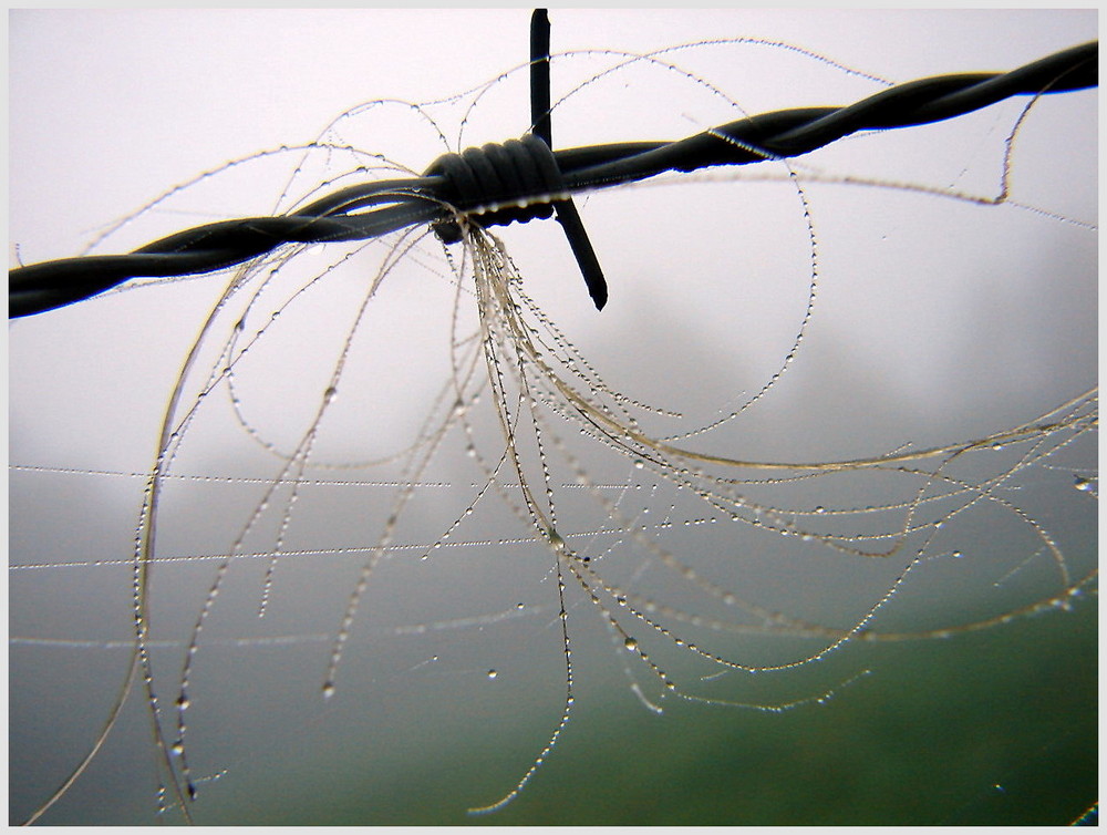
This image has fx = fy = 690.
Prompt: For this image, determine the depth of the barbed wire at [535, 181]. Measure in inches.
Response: ~2.6 inches

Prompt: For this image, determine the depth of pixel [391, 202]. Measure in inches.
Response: ~2.6 inches

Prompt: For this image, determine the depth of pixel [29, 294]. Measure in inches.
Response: ~2.2 inches

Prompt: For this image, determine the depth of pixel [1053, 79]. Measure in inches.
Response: ~2.5 inches

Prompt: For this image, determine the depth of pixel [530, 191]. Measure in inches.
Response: ~2.6 inches

